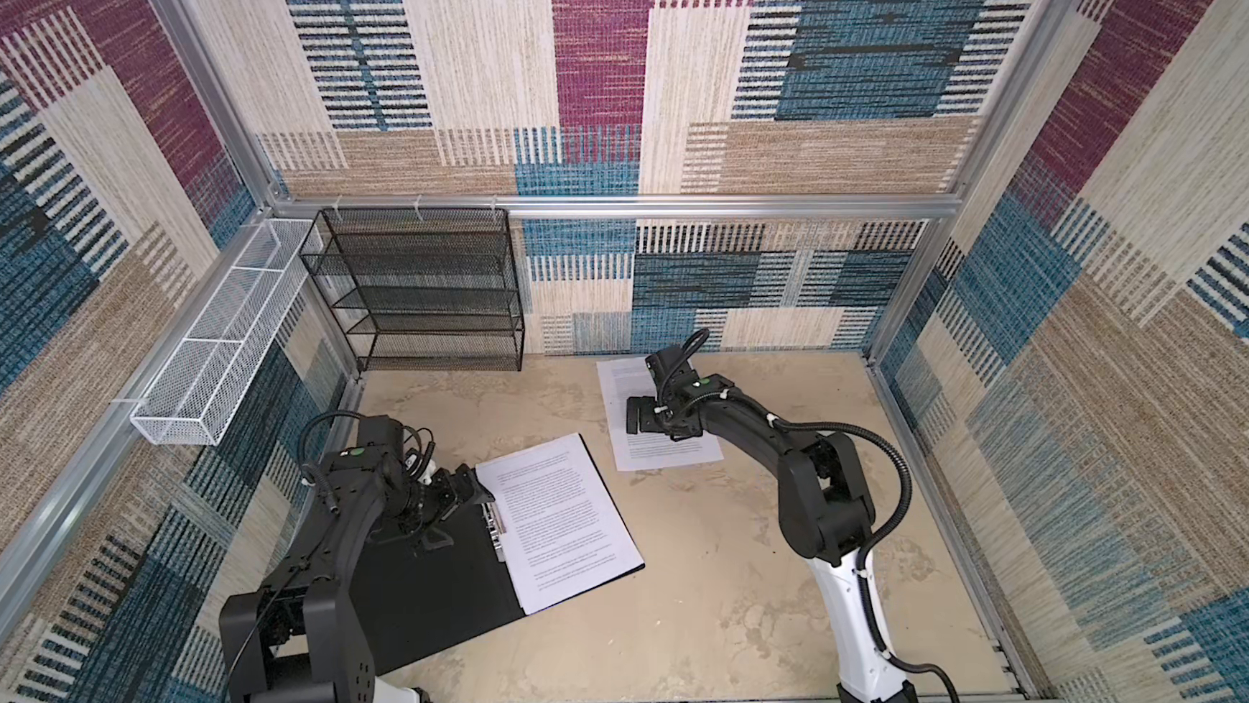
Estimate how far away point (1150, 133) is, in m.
0.64
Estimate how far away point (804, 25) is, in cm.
77.0
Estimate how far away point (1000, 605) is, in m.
0.91
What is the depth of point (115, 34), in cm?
65.7
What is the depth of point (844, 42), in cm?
78.6
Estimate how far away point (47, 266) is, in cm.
56.9
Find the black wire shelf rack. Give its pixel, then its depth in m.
(410, 289), 1.123 m
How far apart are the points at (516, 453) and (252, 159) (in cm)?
66.0
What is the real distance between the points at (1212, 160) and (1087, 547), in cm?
47.8
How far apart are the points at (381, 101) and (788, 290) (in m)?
0.83
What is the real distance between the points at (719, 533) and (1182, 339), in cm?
63.2
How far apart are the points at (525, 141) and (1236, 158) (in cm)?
85.6
